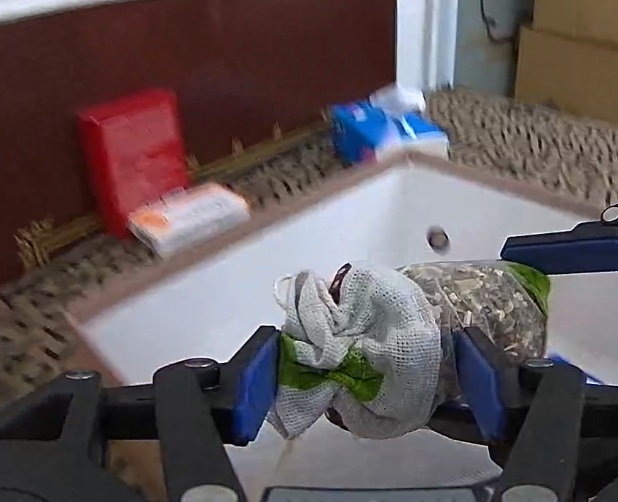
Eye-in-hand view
* **nearer item, the blue-white pack vs point (471, 6):** The blue-white pack
* **white-lined brown box in frame:** Yes
* **camera-to-point (229, 285) distance:** 320 millimeters
* **the red box z distance from camera:** 508 millimeters
* **point (546, 81) / the white-orange packet located at (188, 216) distance:** 1231 millimeters
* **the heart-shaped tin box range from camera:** Not found
* **point (180, 237) depth value:** 492 millimeters
